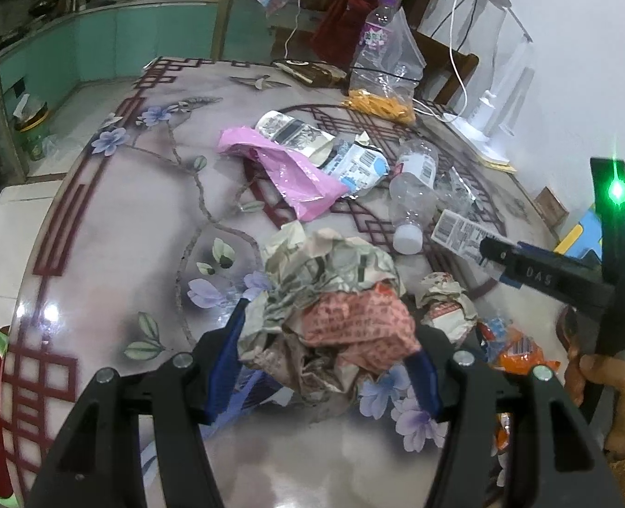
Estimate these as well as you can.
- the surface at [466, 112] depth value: 74 centimeters
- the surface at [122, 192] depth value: 26 centimeters
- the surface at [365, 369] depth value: 9 centimeters
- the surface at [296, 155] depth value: 29 centimeters
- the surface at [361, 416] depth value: 19 centimeters
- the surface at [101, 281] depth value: 20 centimeters
